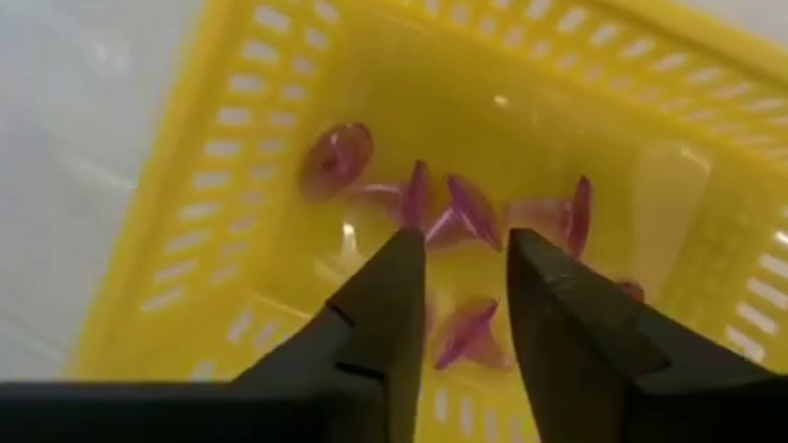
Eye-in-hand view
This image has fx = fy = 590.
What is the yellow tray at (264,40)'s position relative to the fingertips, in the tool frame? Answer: 4.2 centimetres left, 3.8 centimetres up, 2.4 centimetres forward
